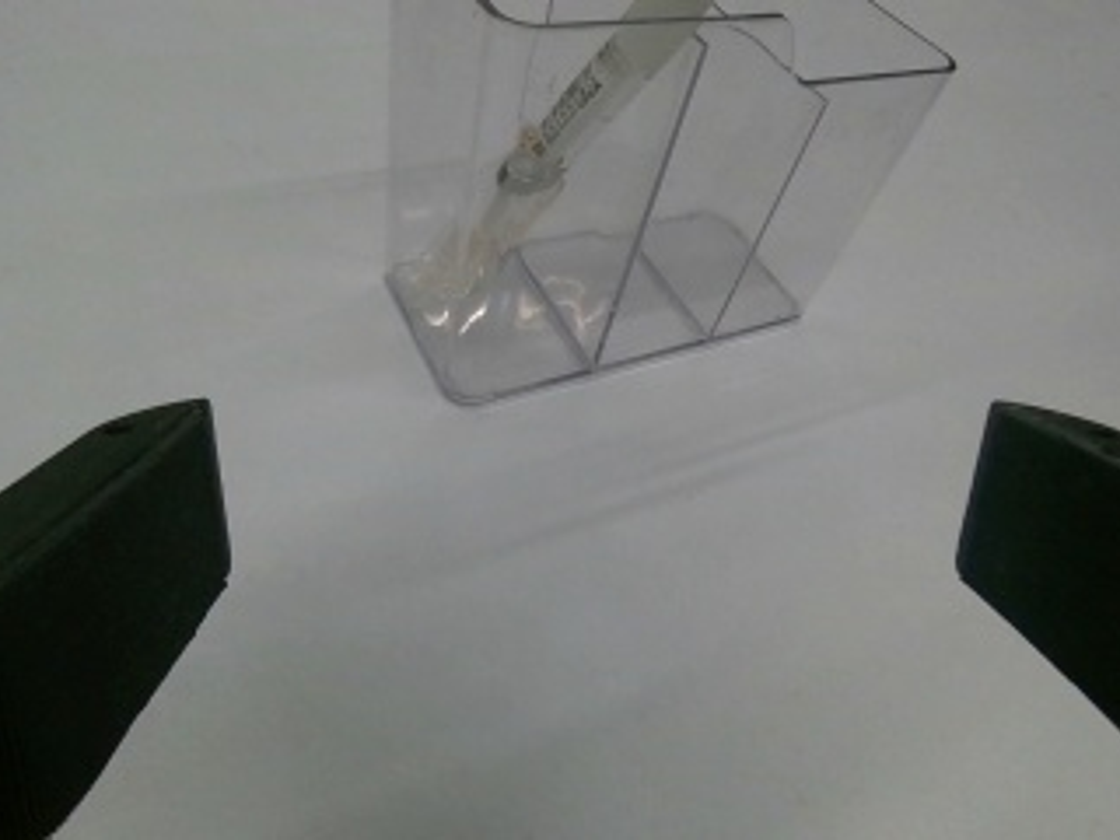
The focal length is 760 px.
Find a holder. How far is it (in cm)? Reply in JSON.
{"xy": [680, 250], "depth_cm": 18.9}
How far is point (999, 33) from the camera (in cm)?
45.2
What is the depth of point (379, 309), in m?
0.22
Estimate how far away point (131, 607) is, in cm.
7.1
